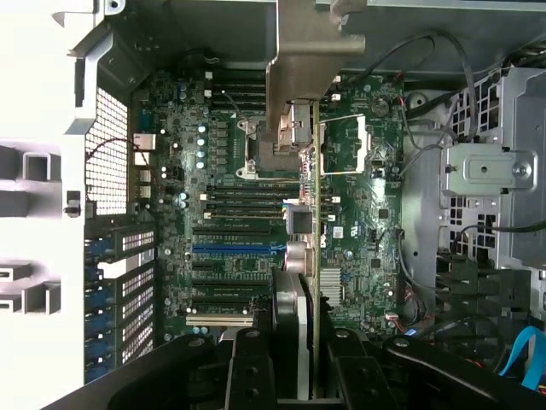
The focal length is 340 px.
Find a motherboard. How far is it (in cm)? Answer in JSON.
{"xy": [220, 187], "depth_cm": 38.6}
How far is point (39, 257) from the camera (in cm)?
40.3
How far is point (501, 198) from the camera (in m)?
0.322
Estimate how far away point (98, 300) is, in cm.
27.0
